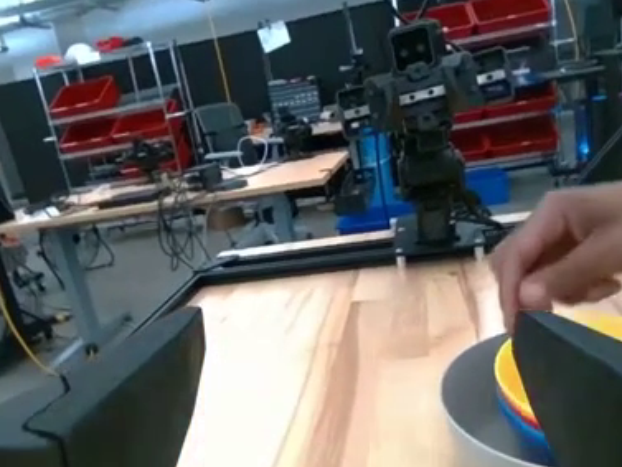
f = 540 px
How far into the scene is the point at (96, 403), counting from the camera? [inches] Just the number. 2.6
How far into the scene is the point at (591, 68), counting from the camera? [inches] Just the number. 136.0
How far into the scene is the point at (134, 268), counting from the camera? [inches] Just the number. 142.8
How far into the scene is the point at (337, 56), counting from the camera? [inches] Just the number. 152.4
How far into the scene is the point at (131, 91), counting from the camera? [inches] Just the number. 151.2
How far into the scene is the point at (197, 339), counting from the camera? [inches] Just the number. 3.9
